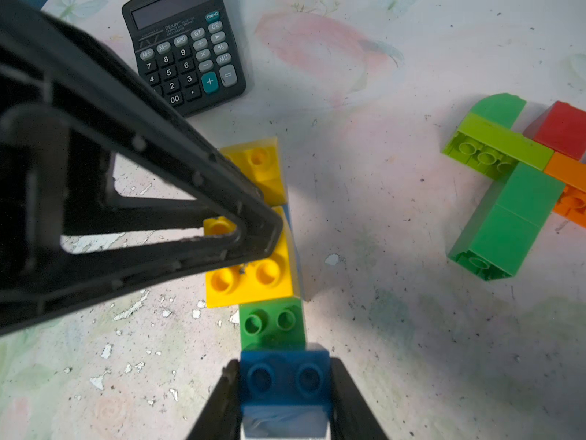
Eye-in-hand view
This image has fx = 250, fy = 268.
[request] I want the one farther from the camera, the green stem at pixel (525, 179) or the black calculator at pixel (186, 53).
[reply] the black calculator
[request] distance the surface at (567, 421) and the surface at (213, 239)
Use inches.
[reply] 10.4 inches
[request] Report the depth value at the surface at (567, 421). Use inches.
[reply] 6.9 inches
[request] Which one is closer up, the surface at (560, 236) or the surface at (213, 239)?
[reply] the surface at (213, 239)
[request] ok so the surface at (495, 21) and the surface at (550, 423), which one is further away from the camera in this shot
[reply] the surface at (495, 21)
